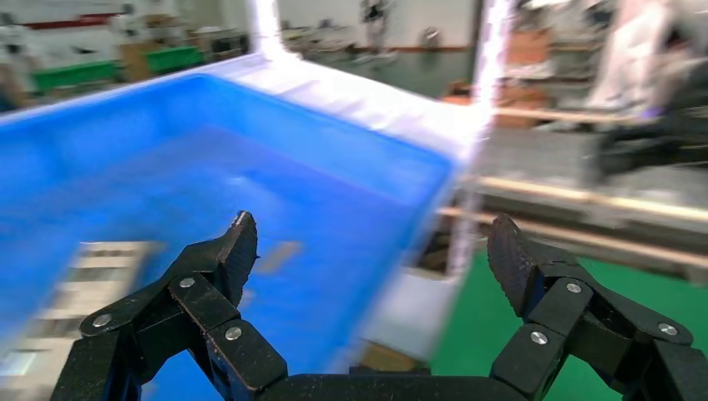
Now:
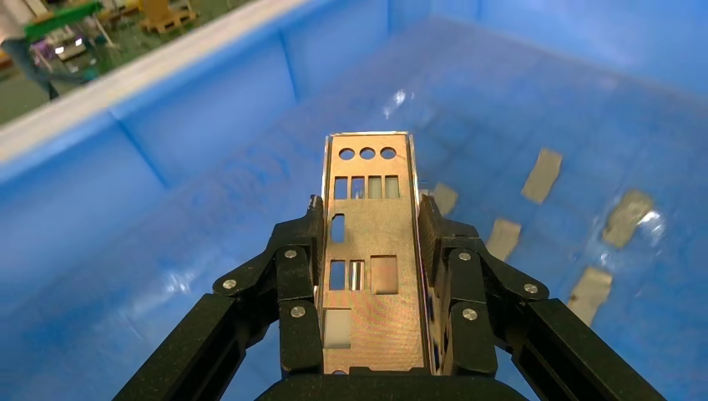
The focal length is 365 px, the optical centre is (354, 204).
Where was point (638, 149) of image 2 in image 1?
[306, 213]
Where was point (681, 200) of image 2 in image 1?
[318, 243]
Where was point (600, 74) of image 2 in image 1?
[306, 167]
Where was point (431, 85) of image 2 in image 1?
[180, 171]
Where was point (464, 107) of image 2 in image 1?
[198, 186]
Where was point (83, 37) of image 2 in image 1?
out of view
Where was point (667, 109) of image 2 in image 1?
[336, 189]
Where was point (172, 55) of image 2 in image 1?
out of view
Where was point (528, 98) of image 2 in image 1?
[249, 181]
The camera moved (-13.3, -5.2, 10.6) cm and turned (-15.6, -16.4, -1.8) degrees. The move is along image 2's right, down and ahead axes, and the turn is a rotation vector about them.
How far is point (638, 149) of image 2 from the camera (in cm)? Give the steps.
Match in image 1: (306, 213)
Lens distortion: small
With the camera's turn undone = (306, 213) rotated by (15.6, 16.4, 1.8) degrees = (413, 111)
Shift in x = 413 - 638 = -225 px
Pixels from centre = 413 - 354 = 59 px
Depth = (focal length * move right - pixels from centre * move ahead) / shift = (365 * (-13.3) - 59 * 10.6) / (-225) = (-4854.5 - 625.4) / (-225) = -5479.9 / (-225) = 24.4 cm
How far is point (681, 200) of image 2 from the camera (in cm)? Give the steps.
Match in image 1: (318, 243)
Lens distortion: small
With the camera's turn undone = (318, 243) rotated by (15.6, 16.4, 1.8) degrees = (425, 143)
Shift in x = 425 - 681 = -256 px
Pixels from centre = 425 - 354 = 71 px
Depth = (focal length * move right - pixels from centre * move ahead) / shift = (365 * (-13.3) - 71 * 10.6) / (-256) = (-4854.5 - 752.6) / (-256) = -5607.1 / (-256) = 21.9 cm
